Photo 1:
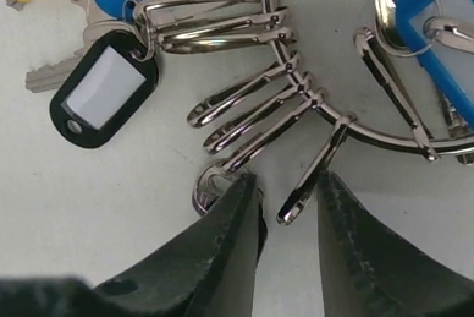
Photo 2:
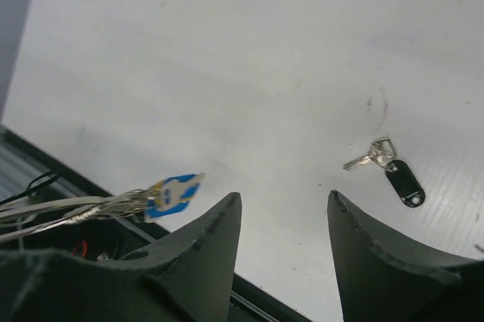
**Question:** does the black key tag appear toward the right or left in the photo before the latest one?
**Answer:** left

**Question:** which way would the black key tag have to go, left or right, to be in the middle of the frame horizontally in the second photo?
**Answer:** left

